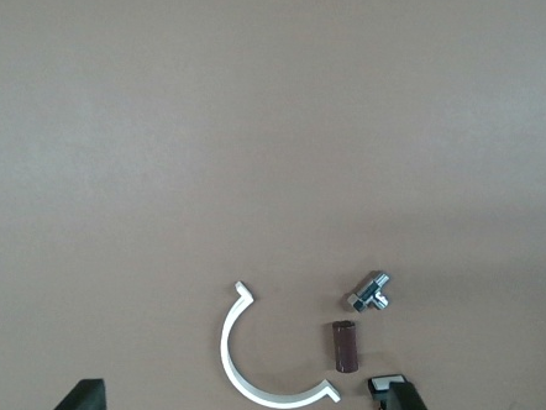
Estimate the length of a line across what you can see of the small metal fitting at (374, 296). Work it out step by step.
Real size ≈ 4.0 cm
Edge pixels: (364, 284), (384, 307)
Size in pixels = √((384 - 364)² + (307 - 284)²) = 30 px
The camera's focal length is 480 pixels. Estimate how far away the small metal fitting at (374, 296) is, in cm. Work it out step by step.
Distance = focal length × real size / size in pixels = 480 × 4.0 / 30 = 64.0 cm
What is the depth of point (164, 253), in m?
0.61
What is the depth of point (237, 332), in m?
0.62
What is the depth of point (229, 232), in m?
0.61
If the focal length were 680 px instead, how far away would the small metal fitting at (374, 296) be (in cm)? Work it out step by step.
Distance = focal length × real size / size in pixels = 680 × 4.0 / 30 = 90.7 cm
